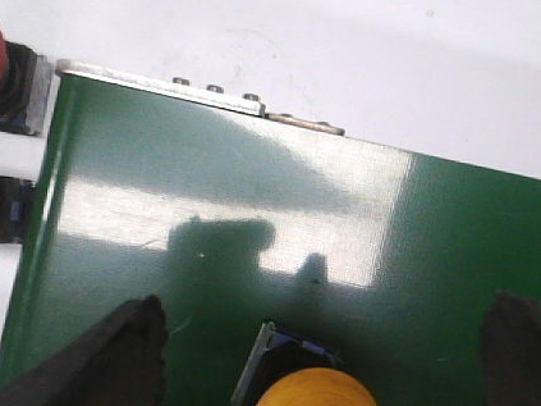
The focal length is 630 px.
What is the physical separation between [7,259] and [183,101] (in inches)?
4.95

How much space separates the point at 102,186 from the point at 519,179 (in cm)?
16.4

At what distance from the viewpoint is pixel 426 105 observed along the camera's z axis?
0.320 metres

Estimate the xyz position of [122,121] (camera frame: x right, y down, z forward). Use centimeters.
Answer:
(-5.5, -3.1, 24.2)

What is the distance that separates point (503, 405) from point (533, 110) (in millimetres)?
250

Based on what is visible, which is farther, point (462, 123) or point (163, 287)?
point (462, 123)

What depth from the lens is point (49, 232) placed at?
0.789ft

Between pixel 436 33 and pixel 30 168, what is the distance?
21.3cm

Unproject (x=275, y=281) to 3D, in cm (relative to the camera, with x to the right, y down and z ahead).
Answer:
(0.2, 3.0, 24.4)

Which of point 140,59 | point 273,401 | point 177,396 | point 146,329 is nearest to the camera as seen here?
point 146,329

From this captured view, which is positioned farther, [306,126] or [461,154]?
[461,154]

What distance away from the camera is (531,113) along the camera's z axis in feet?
1.061

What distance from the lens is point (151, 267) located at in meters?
0.241

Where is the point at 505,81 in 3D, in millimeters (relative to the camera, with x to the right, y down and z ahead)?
(125, -64, 324)

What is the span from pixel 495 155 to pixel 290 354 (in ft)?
0.530

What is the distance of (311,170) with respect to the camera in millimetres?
246

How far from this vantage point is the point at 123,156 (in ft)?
0.794

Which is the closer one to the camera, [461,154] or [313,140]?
[313,140]

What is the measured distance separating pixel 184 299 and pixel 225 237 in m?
0.028

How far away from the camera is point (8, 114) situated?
0.915 ft

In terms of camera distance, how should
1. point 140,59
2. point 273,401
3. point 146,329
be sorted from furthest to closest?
point 140,59, point 273,401, point 146,329

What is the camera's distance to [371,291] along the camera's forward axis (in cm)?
24.6

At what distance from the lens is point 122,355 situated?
0.103m
